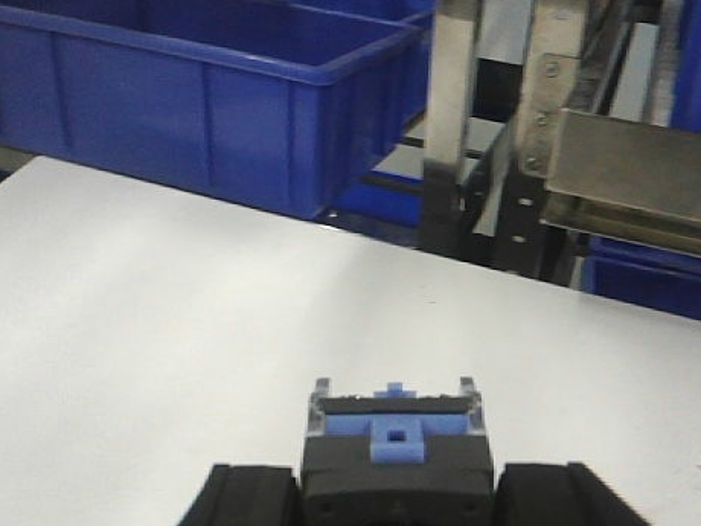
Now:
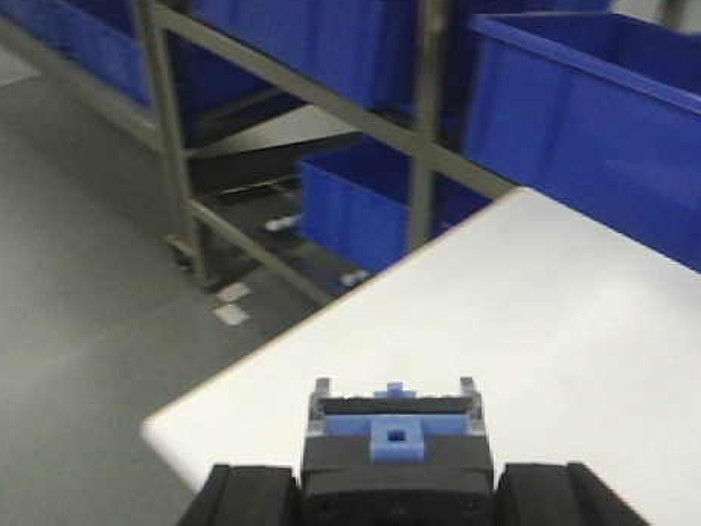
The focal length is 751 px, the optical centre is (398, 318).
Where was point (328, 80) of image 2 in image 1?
out of view
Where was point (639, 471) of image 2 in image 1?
[140, 385]
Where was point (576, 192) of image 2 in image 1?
[106, 152]
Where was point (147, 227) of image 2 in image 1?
out of view
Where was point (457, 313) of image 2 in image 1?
out of view
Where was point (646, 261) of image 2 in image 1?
[160, 199]
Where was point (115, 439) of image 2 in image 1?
out of view
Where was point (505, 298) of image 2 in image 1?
[12, 266]
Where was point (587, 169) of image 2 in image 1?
[104, 128]
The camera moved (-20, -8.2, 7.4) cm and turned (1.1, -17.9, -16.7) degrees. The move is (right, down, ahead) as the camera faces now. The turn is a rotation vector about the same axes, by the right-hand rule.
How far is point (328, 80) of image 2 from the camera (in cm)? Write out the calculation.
Match in image 1: out of view, so can't triangulate
Depth ≈ 111.9 cm
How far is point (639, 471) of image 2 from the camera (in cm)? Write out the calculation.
Match in image 1: (140, 385)
Lens distortion: small
Without the rotation = (140, 385) rotated by (-1.1, 17.9, 16.7) degrees = (371, 355)
Parallax in x = 371 - 639 = -268 px
Pixels from centre = 371 - 398 = -27 px
Depth = (focal length · move right - pixels from centre · move ahead) / parallax = (751 · (-20) - (-27) · 7.4) / (-268) = (-15020 - (-199.8)) / (-268) = -14820.2 / (-268) = 55.3 cm
